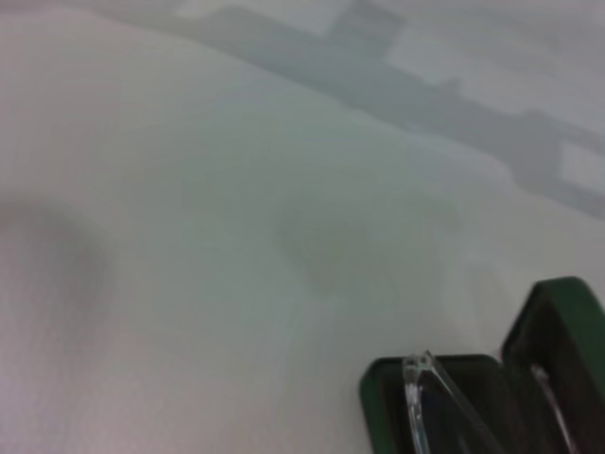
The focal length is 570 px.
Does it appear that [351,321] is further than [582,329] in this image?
Yes

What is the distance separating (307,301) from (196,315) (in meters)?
0.05

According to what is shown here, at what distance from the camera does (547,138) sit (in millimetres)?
411

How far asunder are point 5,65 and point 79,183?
0.10 meters

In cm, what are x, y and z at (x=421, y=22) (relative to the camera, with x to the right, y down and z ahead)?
(9.2, -17.0, 47.4)

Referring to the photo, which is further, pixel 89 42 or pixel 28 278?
pixel 89 42

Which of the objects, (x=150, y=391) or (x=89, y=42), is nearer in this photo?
(x=150, y=391)

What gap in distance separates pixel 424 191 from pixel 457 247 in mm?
43

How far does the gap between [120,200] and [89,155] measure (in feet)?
0.11

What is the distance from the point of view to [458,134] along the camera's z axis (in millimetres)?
388

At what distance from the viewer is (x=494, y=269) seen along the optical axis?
1.040 ft

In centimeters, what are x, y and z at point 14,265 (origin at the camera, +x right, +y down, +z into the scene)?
(-12.9, 1.6, 25.3)

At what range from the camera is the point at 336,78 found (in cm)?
39.8

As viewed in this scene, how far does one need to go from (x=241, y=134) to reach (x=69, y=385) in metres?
0.17

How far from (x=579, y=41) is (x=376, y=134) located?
286 millimetres

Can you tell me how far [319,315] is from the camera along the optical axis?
274 mm

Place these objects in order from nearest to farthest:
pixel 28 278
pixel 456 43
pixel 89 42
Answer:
pixel 28 278 → pixel 89 42 → pixel 456 43

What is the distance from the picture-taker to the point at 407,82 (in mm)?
414

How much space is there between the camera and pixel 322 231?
1.012 ft

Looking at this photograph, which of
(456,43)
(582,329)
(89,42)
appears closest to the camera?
(582,329)

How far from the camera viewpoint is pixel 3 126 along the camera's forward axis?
299 mm

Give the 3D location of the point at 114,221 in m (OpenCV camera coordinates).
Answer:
(-0.094, -0.004, 0.280)

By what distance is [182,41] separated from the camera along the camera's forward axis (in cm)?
38.0
